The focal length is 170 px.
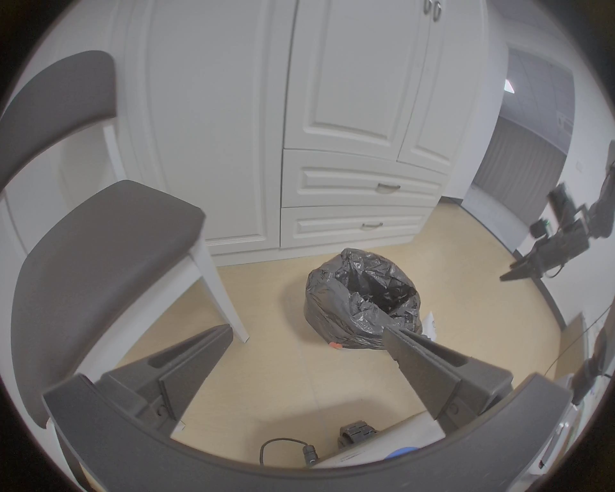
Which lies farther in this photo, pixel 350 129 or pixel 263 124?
pixel 350 129

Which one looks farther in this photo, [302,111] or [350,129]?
[350,129]

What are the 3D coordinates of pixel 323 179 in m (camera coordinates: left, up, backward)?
(-0.050, 0.208, -0.490)

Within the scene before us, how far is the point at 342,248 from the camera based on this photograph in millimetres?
771

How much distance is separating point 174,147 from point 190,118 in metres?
0.08

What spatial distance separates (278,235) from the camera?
60.1cm

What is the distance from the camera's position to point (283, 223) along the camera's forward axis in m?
0.57

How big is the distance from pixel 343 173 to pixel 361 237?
340mm

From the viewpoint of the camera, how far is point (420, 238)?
38.83 inches

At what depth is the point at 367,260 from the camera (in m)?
0.43

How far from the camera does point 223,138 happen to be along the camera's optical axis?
0.33 meters

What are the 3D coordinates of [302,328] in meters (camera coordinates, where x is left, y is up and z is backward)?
(0.015, -0.268, -0.512)

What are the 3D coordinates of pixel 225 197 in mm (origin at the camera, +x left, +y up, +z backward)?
(238, 142, -445)

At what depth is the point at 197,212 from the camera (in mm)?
175

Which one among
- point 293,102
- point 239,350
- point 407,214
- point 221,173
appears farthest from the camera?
point 407,214

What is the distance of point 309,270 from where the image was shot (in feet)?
2.28

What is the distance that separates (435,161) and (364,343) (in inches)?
29.06

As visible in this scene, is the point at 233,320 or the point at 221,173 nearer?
the point at 233,320

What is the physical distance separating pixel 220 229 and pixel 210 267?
333mm

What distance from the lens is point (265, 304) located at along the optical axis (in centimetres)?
55.7

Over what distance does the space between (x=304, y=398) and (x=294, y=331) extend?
20.5 centimetres

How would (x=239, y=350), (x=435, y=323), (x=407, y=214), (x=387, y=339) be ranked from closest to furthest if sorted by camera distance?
(x=387, y=339), (x=239, y=350), (x=435, y=323), (x=407, y=214)

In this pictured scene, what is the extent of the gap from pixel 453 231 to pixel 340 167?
1376 mm
